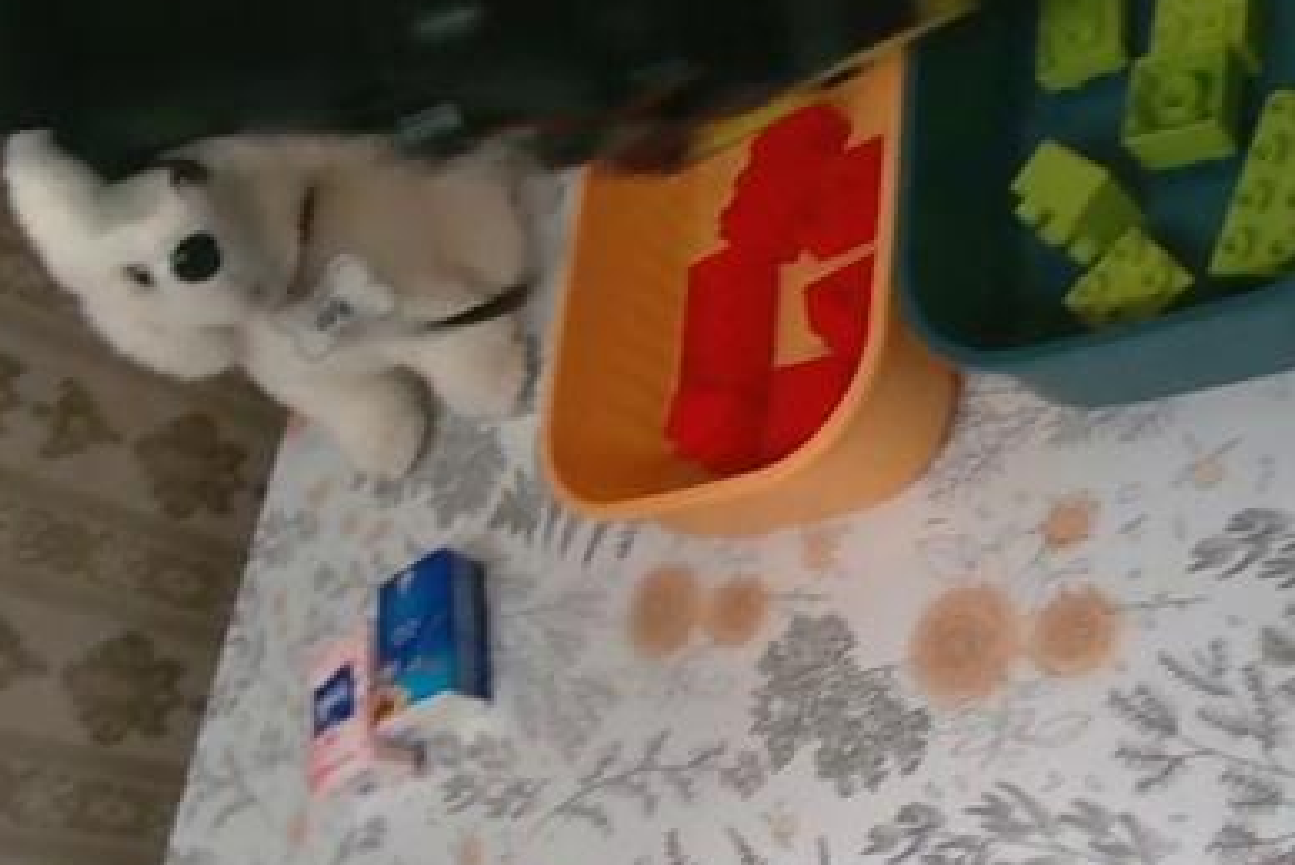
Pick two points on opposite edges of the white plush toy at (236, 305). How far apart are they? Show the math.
Actual size ~ 18.9 cm
Endpoints: (82, 302), (516, 311)
Apparent size = sqrt((516 - 82)**2 + (311 - 302)**2) = 434 px
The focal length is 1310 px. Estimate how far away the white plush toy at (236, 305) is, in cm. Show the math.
Distance from the camera = focal length * actual size / apparent size = 1310 * 18.9 / 434 = 57.0 cm
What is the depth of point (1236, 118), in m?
0.42
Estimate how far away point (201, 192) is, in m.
0.53
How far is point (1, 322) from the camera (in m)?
0.72
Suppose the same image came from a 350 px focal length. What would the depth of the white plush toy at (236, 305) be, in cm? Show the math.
Distance from the camera = focal length * actual size / apparent size = 350 * 18.9 / 434 = 15.2 cm
